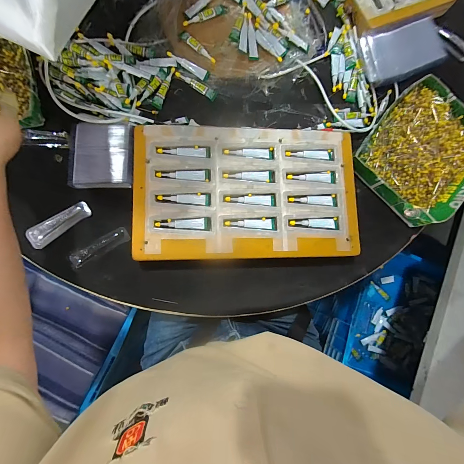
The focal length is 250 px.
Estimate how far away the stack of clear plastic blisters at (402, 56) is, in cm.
51.0
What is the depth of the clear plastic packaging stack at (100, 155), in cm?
41.8
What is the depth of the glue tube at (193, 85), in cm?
47.7
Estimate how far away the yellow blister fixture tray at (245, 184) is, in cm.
43.7
